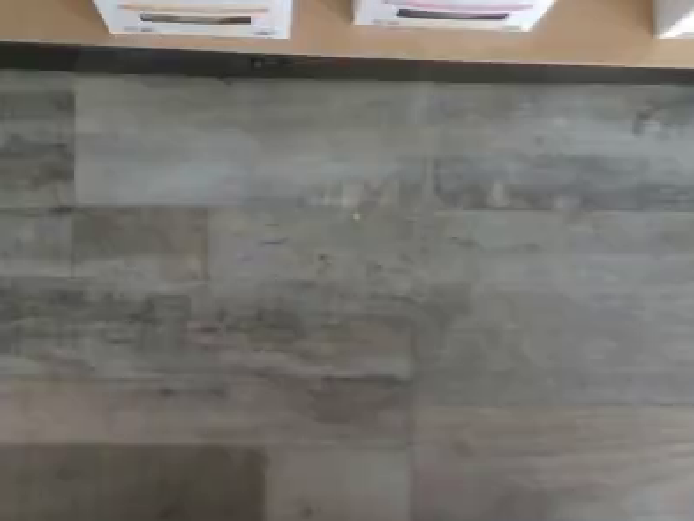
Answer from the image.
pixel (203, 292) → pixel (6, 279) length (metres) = 0.142
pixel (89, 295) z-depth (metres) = 0.761
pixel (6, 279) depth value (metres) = 0.758
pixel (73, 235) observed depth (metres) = 0.764
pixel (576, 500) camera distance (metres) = 0.771
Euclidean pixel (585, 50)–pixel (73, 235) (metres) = 0.380
